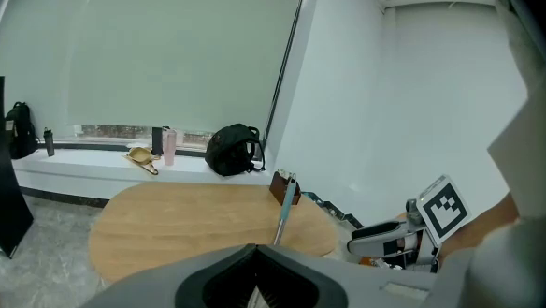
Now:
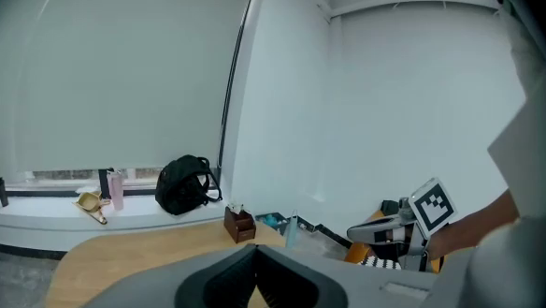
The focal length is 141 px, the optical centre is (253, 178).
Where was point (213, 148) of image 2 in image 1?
[262, 121]
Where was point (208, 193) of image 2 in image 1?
[253, 163]
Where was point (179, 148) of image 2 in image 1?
[230, 116]
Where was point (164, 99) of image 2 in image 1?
[222, 70]
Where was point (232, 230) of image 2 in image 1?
[278, 194]
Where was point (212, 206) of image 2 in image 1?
[255, 174]
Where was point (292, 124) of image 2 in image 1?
[340, 108]
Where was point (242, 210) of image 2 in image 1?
[290, 177]
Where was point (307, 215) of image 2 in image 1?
[338, 203]
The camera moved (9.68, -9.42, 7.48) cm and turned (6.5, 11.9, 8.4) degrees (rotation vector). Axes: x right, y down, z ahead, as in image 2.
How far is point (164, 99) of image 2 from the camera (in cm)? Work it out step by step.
Match in image 1: (222, 70)
Lens distortion: too large to triangulate
Depth: about 80.2 cm
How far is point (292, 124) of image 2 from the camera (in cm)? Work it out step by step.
Match in image 1: (340, 108)
Lens distortion: too large to triangulate
Depth: about 119.2 cm
